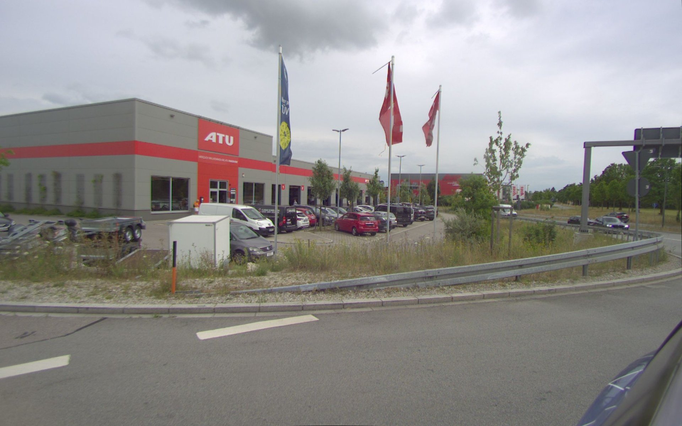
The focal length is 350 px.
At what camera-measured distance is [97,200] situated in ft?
93.6

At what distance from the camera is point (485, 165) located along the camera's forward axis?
1225cm

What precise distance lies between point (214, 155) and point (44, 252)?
27563 mm

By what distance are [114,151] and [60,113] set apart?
8.17 metres

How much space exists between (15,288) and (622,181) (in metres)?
99.7

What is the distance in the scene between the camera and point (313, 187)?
2622cm

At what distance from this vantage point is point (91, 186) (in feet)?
94.9

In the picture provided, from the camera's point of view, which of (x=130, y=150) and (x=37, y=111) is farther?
(x=37, y=111)

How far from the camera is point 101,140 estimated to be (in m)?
28.2

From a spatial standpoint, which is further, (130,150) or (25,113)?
(25,113)

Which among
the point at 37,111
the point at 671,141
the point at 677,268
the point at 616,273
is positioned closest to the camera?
the point at 616,273

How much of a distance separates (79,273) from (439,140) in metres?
14.4

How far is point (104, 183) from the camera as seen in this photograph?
92.3 feet

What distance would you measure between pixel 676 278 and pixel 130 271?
1159 centimetres

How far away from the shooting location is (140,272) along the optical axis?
765 centimetres

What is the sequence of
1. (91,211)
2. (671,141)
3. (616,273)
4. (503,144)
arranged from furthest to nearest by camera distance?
1. (91,211)
2. (671,141)
3. (503,144)
4. (616,273)

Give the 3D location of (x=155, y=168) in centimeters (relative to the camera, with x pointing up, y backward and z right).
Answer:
(309, -2818, -1450)

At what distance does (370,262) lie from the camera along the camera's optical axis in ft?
27.9

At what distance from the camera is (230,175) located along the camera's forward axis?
36006 mm

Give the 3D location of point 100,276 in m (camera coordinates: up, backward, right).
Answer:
(-1.45, -7.92, -5.31)

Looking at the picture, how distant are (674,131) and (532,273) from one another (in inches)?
1069

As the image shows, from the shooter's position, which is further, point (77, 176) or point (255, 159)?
point (255, 159)

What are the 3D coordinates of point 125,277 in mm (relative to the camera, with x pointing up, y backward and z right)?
(-1339, -7202, -4299)
